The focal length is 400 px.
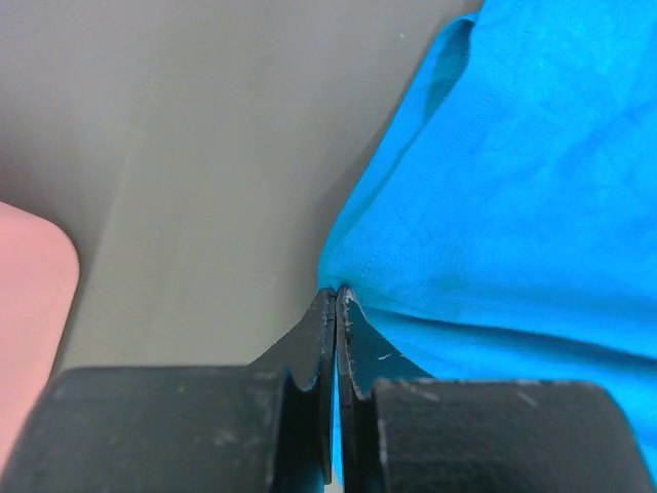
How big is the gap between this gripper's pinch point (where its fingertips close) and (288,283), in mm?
43

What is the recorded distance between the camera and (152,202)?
0.617ft

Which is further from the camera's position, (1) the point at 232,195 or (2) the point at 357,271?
(1) the point at 232,195

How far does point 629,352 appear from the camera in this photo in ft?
0.542

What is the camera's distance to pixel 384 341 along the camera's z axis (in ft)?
0.307

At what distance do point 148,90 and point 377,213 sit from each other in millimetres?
120

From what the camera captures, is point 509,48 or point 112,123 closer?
point 509,48

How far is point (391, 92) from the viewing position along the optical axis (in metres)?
0.174

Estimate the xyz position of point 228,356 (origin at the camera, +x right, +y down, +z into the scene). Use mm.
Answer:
(-50, 52, 191)

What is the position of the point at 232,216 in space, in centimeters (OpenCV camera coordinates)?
(-4.7, -1.4, 18.5)

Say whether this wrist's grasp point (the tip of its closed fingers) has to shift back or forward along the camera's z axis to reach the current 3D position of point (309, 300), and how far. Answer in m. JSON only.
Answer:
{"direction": "forward", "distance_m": 0.036}

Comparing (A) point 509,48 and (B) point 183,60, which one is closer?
(A) point 509,48

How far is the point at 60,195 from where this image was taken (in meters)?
0.192

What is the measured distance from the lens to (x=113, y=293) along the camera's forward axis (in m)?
0.194

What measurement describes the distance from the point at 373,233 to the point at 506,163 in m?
0.062

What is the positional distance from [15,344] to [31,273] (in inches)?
1.23

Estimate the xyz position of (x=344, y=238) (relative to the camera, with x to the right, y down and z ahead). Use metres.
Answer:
(0.004, -0.003, 0.161)

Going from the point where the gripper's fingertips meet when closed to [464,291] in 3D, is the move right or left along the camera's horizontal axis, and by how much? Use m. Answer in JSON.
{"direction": "right", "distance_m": 0.053}

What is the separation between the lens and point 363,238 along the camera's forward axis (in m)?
0.161

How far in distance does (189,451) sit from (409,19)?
7.32 inches

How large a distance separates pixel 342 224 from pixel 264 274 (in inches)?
1.88

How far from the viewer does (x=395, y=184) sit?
0.162m

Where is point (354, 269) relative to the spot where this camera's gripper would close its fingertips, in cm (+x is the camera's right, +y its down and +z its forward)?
(0.7, -1.0, 1.2)

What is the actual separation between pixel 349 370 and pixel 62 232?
0.175m

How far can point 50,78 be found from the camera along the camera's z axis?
0.187 metres
